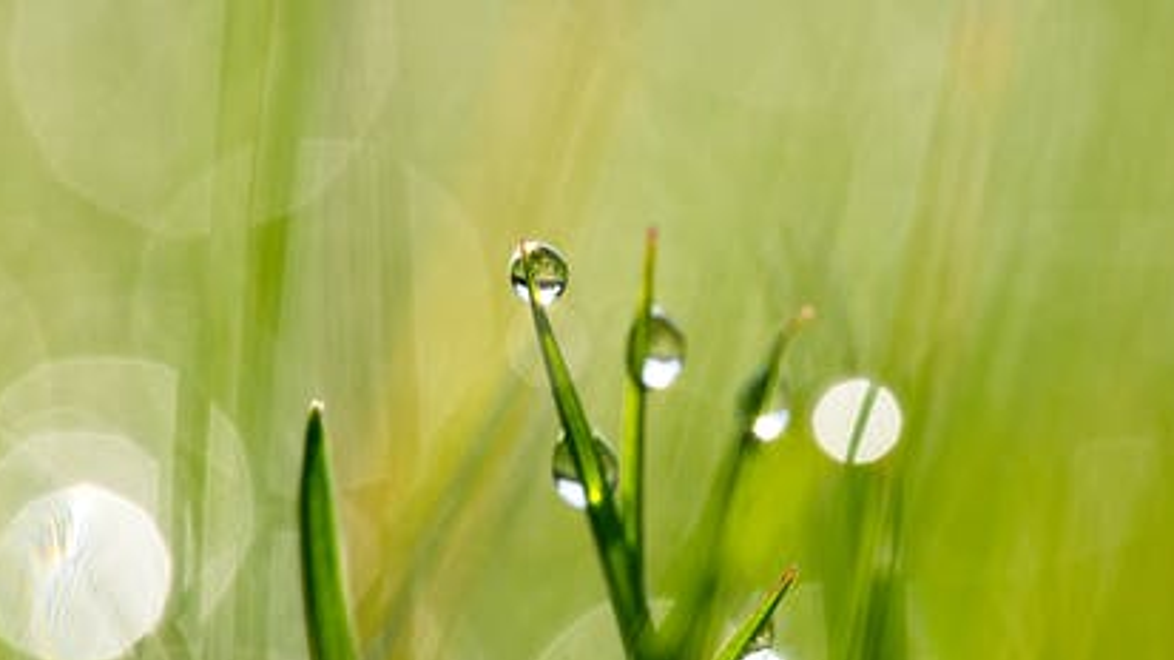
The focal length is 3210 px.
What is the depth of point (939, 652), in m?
0.195
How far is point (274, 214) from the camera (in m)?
0.183
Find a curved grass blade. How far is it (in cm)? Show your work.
Position in the image: (592, 485)
Edges: (521, 251), (641, 638)
Size in the image = √((641 − 521)² + (638 − 251)²) = 405 px
Real size ≈ 1.6 cm
Depth = focal length × real size ÷ size in the image = 3210 × 1.6 ÷ 405 = 12.7 cm
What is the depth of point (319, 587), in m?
0.125
